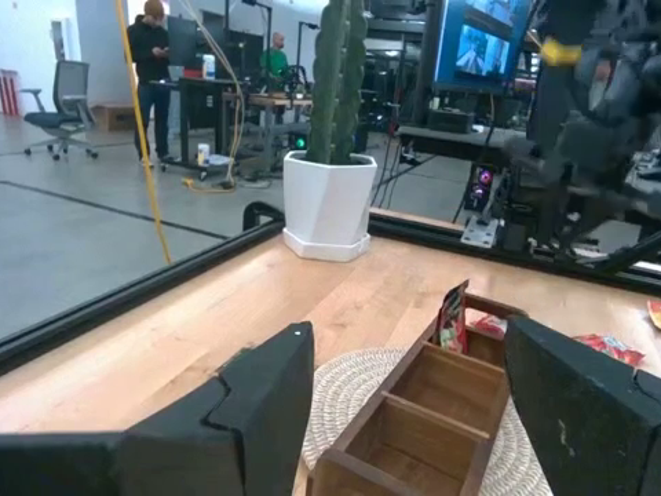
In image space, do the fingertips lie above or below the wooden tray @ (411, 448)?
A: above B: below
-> A
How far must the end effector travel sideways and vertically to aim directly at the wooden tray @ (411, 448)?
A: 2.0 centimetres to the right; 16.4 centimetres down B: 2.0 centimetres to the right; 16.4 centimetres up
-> A
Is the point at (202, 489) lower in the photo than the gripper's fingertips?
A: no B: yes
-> B
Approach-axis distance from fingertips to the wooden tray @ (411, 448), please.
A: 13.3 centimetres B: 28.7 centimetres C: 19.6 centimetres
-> A
